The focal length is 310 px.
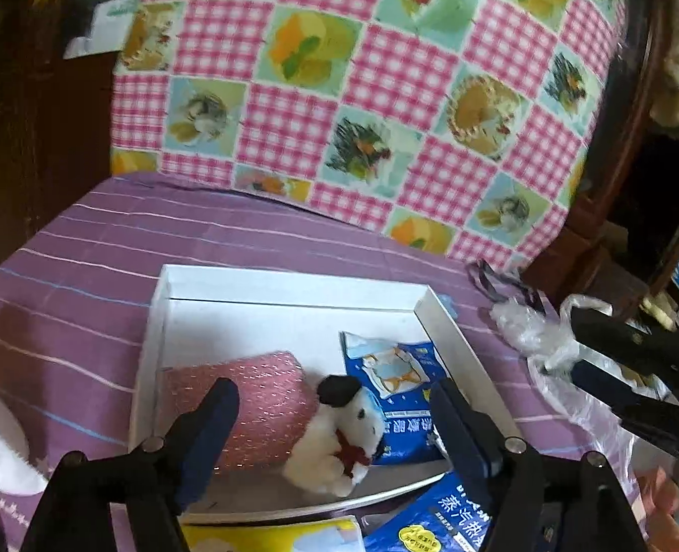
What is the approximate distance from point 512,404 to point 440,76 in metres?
0.40

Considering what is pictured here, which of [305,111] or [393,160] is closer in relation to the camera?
[305,111]

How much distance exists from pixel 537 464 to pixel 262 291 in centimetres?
25.4

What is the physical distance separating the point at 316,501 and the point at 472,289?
387mm

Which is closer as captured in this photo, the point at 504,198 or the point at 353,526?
the point at 353,526

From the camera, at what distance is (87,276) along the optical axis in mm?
237

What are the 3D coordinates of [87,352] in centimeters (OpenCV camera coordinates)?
(-19.8, 5.6, 17.8)

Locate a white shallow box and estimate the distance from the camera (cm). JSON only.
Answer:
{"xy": [286, 289], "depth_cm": 28.2}

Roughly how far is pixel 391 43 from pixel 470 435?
0.41 m

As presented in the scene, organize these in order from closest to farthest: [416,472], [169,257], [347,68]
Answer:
[416,472] < [169,257] < [347,68]

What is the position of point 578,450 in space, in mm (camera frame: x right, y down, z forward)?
(279, 192, 232)

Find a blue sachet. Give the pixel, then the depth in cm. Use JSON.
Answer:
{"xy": [397, 390], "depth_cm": 23.7}

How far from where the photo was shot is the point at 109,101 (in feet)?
1.11

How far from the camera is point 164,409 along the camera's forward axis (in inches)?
6.56

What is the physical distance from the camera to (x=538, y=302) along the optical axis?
0.45m

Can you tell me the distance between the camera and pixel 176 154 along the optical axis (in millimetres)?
400

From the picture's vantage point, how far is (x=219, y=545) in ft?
0.32

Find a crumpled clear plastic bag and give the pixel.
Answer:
(543, 335)

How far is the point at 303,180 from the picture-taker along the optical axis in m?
0.44

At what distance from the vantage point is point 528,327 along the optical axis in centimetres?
32.7
